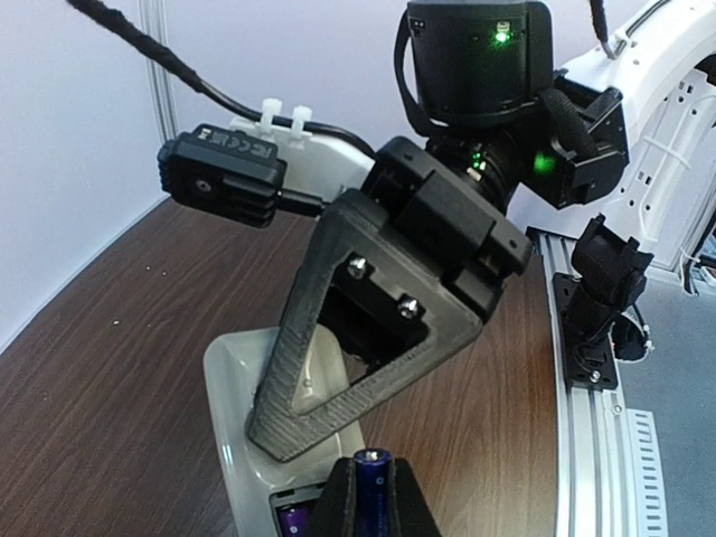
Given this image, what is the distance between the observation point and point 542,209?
58.3cm

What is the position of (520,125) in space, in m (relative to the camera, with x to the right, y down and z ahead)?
(0.085, -0.086, 0.186)

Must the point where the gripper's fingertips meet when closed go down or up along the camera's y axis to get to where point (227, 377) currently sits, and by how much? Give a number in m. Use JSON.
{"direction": "up", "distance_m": 0.022}

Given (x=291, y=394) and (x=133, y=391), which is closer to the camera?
(x=291, y=394)

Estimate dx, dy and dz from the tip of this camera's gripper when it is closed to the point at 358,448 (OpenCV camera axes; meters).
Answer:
(-0.004, 0.002, 0.022)

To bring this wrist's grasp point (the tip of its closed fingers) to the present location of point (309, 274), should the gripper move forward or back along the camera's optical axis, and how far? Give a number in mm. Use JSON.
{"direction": "forward", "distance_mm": 23}

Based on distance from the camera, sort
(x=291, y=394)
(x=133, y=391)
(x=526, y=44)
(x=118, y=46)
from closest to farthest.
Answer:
(x=291, y=394) < (x=526, y=44) < (x=133, y=391) < (x=118, y=46)

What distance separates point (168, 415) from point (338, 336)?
0.287 m

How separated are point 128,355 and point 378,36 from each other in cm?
54.9

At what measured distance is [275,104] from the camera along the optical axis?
0.139 m

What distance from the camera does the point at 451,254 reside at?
12.0 centimetres

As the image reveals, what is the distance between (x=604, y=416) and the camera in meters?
0.334

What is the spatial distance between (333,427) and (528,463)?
11.22 inches

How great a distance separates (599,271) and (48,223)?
75.8cm

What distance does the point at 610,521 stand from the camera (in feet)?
0.806

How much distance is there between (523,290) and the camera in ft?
1.616

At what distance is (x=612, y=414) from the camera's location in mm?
334

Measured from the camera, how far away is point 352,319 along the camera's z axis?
0.476 feet

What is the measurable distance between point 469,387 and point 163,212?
605 millimetres

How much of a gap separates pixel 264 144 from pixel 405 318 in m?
0.088

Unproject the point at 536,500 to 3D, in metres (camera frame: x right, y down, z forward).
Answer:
(0.151, 0.197, 0.274)

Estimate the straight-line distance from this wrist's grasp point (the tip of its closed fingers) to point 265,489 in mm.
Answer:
34

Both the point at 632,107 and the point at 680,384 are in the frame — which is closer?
the point at 632,107

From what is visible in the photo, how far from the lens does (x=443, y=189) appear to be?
0.383ft

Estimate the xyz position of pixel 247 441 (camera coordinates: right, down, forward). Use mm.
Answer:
(-36, 49, 104)

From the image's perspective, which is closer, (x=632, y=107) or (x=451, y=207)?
(x=451, y=207)

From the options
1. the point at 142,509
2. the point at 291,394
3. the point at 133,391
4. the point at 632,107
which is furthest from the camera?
the point at 133,391
